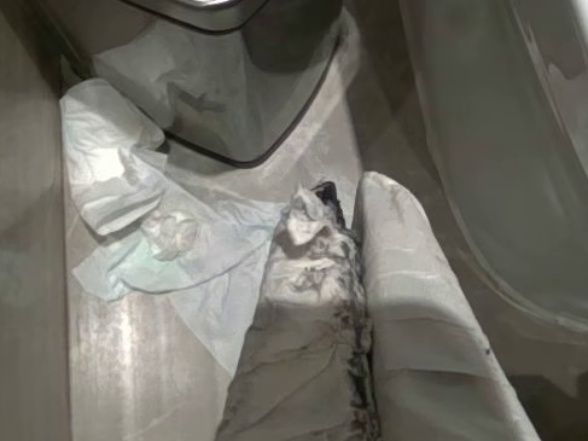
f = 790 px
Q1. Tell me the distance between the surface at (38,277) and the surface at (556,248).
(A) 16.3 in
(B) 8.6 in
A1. A

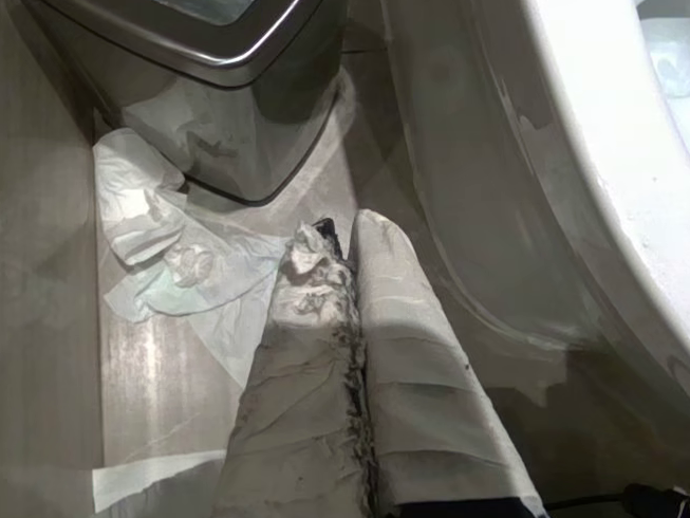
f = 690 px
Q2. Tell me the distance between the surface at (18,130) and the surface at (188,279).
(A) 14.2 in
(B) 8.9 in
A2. B

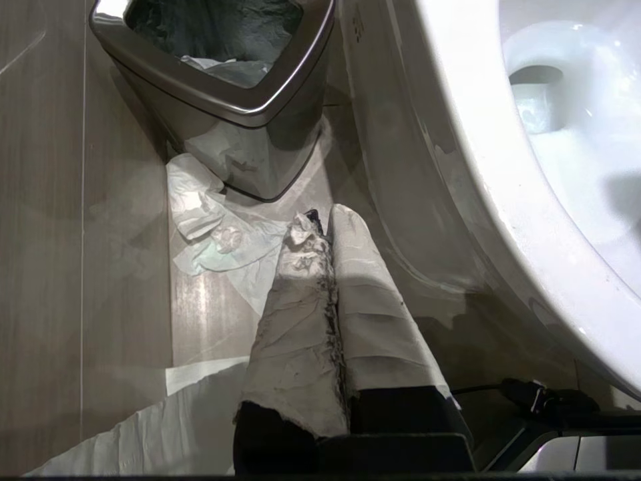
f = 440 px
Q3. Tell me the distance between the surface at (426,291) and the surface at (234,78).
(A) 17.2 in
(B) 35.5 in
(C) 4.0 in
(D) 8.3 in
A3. A

